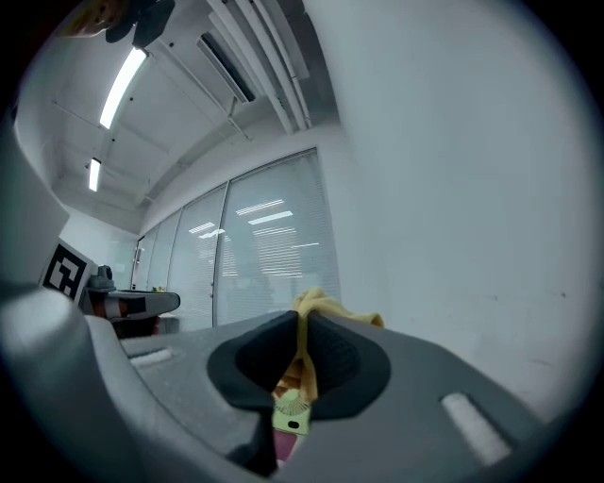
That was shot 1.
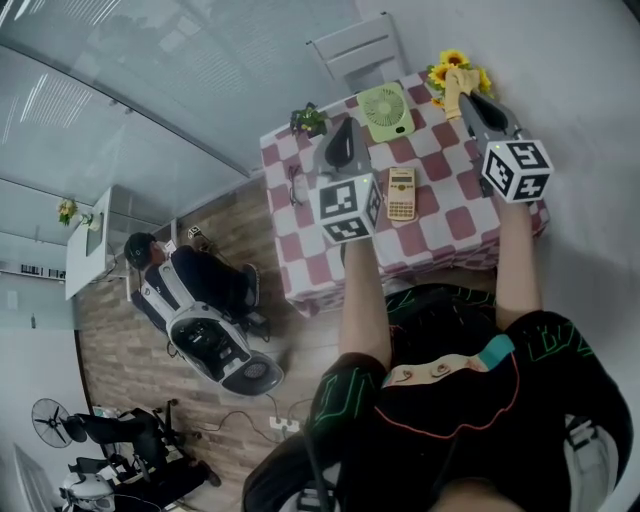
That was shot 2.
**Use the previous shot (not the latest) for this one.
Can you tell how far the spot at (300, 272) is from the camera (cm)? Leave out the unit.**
90.2

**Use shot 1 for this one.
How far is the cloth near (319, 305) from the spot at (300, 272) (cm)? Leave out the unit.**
80.6

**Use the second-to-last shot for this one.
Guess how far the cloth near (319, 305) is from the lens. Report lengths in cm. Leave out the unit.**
11.0

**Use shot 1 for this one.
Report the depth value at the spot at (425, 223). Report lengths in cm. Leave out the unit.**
27.0

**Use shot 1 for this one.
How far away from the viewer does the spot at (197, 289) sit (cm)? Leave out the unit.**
117.2

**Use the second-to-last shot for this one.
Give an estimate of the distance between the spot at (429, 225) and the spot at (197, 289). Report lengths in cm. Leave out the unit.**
168.6

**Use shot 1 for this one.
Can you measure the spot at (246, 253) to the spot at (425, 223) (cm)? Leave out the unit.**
111.5

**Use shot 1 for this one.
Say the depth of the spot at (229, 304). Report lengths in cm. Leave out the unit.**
100.2

